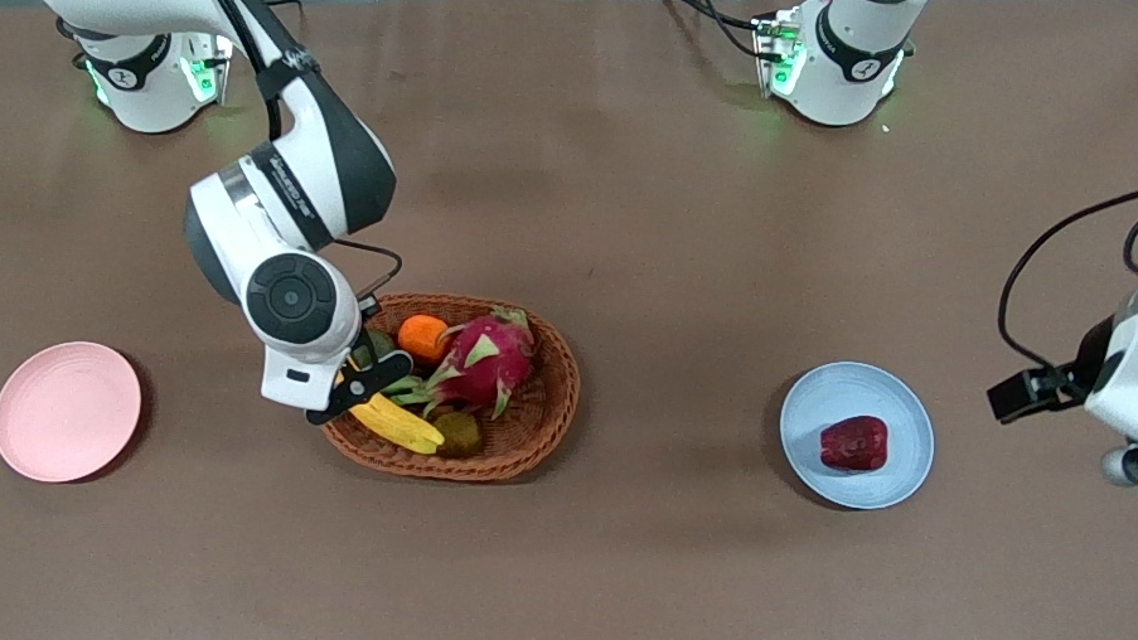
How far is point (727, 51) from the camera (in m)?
1.332
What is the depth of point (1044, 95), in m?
1.297
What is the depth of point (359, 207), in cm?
69.0
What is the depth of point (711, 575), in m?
1.043
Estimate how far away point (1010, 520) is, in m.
1.061
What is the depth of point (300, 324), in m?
0.640
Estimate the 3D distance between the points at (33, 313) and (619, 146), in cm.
89.5
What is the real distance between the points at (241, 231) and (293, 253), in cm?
4.9
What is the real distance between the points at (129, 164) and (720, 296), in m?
0.913
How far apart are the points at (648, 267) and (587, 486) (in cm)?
33.9
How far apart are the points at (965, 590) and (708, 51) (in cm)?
88.0
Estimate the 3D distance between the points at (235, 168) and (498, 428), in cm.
53.4
